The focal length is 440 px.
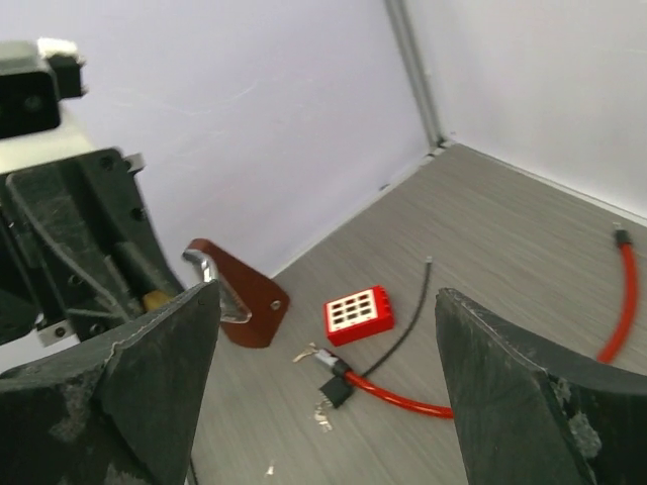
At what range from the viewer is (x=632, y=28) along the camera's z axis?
1.523 ft

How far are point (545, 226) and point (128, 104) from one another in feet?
2.161

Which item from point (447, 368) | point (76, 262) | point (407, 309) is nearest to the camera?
point (447, 368)

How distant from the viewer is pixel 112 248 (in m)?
0.239

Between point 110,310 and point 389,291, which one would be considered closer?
point 110,310

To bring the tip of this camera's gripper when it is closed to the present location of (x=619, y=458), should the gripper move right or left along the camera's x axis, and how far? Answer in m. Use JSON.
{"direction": "right", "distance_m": 0.039}

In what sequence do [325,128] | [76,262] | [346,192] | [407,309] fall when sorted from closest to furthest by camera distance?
[76,262] → [407,309] → [325,128] → [346,192]

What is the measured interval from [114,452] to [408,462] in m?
0.506

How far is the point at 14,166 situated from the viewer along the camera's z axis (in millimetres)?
226

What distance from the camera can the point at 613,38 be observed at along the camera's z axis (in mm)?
488

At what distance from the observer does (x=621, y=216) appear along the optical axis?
0.613 meters

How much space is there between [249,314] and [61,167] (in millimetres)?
497

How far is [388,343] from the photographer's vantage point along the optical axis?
2.088ft

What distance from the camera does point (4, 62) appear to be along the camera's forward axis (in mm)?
210

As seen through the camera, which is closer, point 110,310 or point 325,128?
point 110,310

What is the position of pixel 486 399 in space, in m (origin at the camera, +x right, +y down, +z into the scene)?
(0.037, 0.036, 0.098)

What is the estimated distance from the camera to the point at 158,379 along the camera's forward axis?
0.100m

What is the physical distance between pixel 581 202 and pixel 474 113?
0.819 feet

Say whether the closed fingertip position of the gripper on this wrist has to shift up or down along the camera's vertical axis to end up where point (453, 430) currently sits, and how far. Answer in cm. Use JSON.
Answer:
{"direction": "down", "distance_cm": 20.7}

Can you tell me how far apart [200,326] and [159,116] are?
0.639m

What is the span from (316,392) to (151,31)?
573mm

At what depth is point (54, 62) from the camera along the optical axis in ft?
0.738

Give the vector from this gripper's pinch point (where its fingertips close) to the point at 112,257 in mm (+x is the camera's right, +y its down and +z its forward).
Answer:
(-114, -9, 90)

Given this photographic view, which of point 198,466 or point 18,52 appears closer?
point 18,52

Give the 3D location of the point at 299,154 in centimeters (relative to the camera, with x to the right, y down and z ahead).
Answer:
(-4.4, -16.8, 83.1)

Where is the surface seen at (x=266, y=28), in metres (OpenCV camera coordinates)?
(-0.091, -0.342, 0.699)

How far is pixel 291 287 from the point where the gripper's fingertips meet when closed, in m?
0.658
